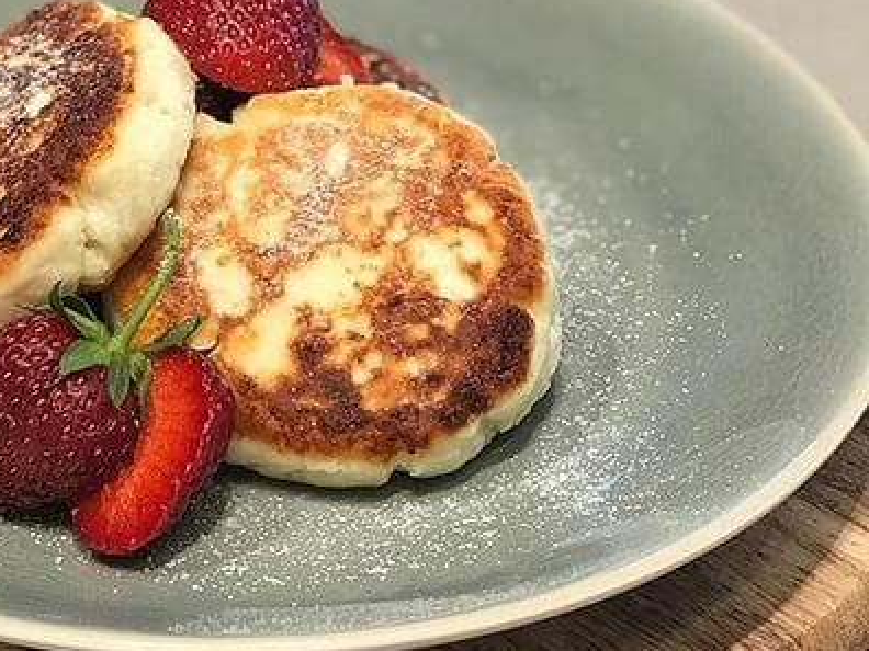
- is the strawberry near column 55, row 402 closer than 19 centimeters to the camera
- No.
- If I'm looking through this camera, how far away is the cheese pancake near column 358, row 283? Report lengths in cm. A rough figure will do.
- About 49 centimeters.
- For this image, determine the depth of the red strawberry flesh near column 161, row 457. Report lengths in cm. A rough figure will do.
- About 46 centimeters.
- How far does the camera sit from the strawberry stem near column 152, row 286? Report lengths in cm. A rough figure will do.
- About 47 centimeters.
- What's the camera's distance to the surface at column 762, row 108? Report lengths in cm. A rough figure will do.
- About 56 centimeters.
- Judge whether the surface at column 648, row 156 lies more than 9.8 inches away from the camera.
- Yes.
